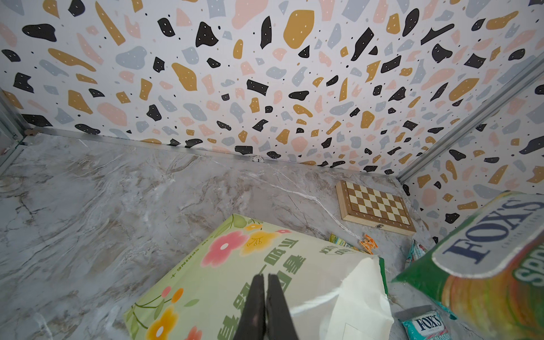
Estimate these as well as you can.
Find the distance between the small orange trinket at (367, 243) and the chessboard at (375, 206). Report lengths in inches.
5 inches
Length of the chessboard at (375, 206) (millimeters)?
245 millimeters
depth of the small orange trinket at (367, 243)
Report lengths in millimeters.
530 millimeters
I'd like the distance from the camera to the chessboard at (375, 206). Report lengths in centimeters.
59 centimeters
